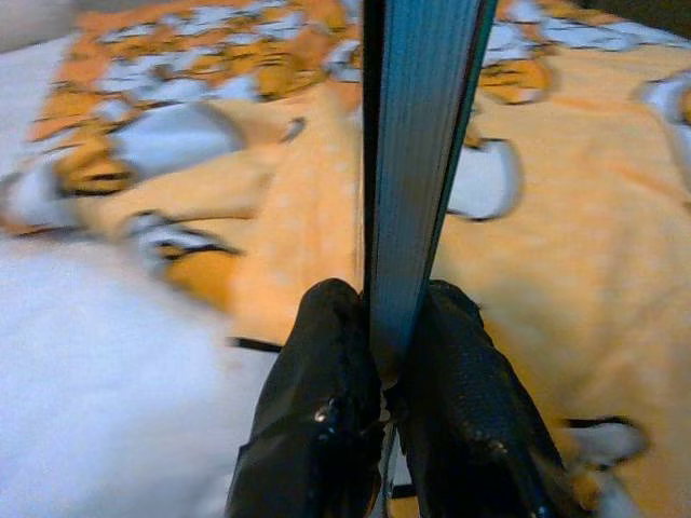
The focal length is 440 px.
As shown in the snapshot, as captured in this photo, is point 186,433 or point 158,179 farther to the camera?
point 158,179

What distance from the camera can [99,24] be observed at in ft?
3.380

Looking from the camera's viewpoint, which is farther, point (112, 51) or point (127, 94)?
point (112, 51)

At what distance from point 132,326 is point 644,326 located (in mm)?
363

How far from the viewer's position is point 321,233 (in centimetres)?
28.8

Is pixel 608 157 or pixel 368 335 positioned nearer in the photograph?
pixel 368 335

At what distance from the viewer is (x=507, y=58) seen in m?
0.586

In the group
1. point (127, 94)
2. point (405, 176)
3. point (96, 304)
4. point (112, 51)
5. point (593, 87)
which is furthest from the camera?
point (112, 51)

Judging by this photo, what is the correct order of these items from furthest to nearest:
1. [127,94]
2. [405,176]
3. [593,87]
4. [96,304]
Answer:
1. [127,94]
2. [593,87]
3. [96,304]
4. [405,176]

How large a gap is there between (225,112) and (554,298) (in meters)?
0.336

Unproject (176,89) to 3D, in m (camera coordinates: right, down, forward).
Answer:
(-0.245, -0.246, 0.642)

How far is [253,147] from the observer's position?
413mm

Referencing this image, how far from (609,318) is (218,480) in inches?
11.04

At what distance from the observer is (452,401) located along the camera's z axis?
0.063m

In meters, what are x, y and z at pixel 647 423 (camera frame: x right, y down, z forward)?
(0.207, 0.113, 0.298)

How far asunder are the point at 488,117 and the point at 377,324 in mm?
456

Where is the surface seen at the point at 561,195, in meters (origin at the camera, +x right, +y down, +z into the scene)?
(0.182, -0.051, 0.365)

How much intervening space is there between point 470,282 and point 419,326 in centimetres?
25.0

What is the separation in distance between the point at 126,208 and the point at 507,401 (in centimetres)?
35.8

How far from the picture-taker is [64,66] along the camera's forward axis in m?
0.846

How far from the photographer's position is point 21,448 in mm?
282

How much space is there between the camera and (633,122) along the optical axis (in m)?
0.426

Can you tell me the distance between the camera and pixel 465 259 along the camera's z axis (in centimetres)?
33.0
